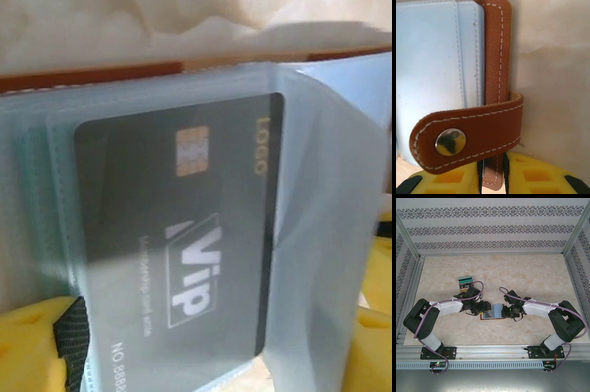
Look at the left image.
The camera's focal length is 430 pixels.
(1) Please estimate the fingertips' distance from the sleeved black VIP card at <178, 226>.
Solution: 22 millimetres.
